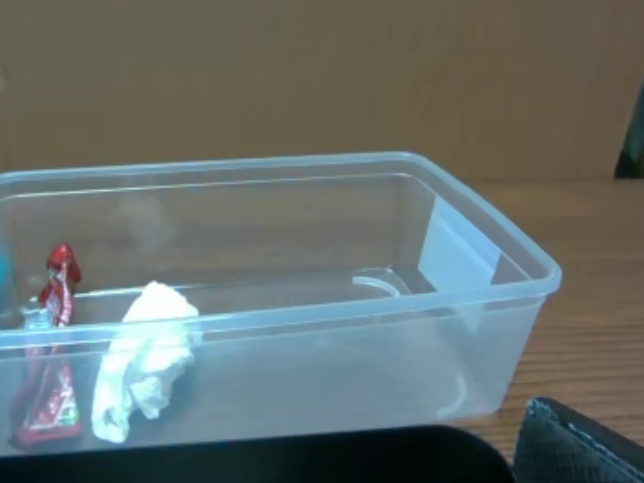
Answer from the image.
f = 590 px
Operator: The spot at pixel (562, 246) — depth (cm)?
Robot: Approx. 57.5 cm.
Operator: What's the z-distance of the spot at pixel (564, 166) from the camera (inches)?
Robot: Approx. 28.6 in.
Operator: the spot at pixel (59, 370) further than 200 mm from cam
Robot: Yep.
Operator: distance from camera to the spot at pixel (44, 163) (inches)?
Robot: Approx. 22.8 in.
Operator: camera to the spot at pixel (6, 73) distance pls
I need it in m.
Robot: Approx. 0.527 m.
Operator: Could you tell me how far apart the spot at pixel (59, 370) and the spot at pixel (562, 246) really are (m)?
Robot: Approx. 0.463 m.
